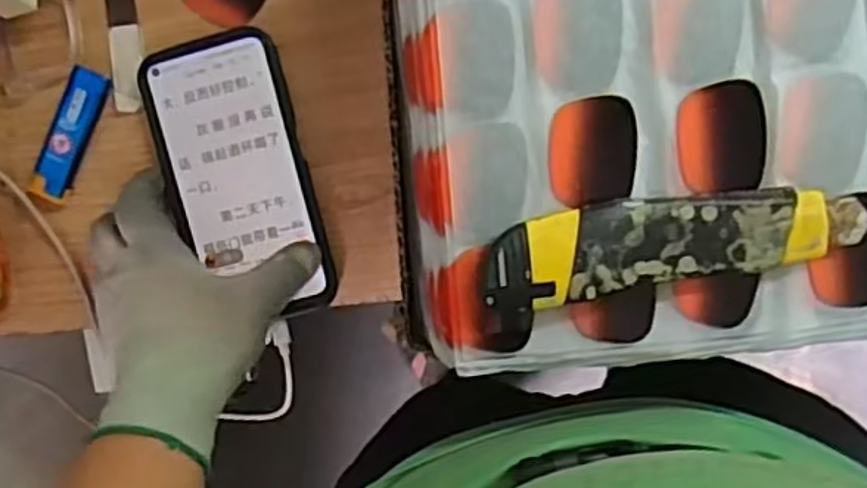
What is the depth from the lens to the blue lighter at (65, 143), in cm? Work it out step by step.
Edge pixels: (94, 70), (42, 201)
True size across the line of sight ≈ 8.4 cm
Size in pixels = √((94 - 42)² + (201 - 70)²) = 141 px
Focal length ≈ 860 px
Distance from the camera = focal length × true size / size in pixels = 860 × 8.4 / 141 = 51.2 cm
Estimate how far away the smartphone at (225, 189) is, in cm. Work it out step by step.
Edge pixels: (211, 35), (287, 314)
True size across the line of sight ≈ 16.9 cm
Size in pixels = √((287 - 211)² + (314 - 35)²) = 289 px
Distance from the camera = focal length × true size / size in pixels = 860 × 16.9 / 289 = 50.3 cm
